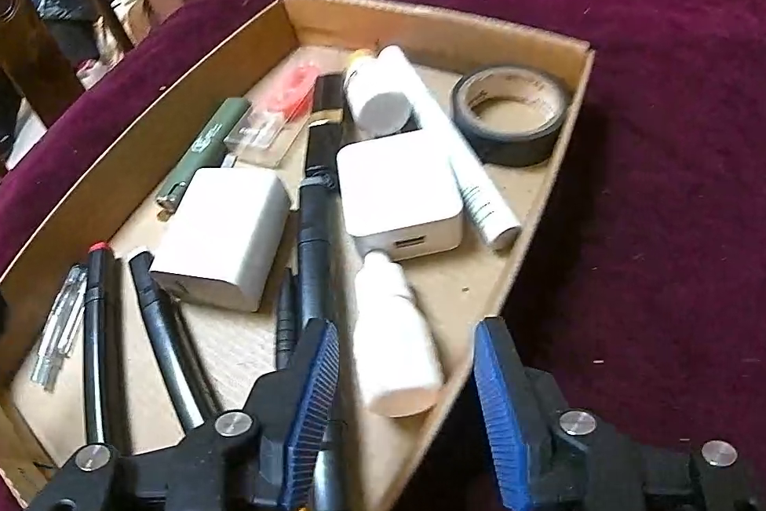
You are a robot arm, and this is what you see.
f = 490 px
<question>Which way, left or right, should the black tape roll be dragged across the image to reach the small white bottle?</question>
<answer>Left.</answer>
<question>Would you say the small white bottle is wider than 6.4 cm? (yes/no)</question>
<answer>No.</answer>
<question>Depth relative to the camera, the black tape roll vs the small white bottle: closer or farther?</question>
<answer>Farther.</answer>
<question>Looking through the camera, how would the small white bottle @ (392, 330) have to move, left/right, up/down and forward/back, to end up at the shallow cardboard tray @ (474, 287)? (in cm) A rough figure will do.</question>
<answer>Right 3 cm, up 1 cm, forward 3 cm.</answer>
